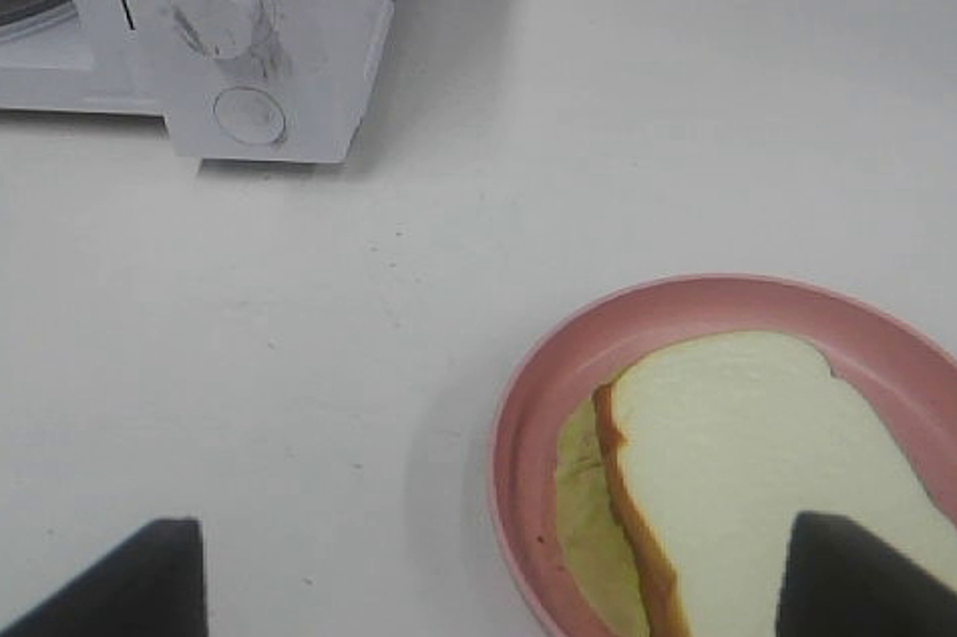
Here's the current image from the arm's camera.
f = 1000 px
<question>left or right to line up w/ the button at (248, 115)?</question>
<answer>left</answer>
<question>How far forward of the tool tip is the button at (248, 115), along the tool axis?</question>
<answer>Approximately 41.9 centimetres.</answer>
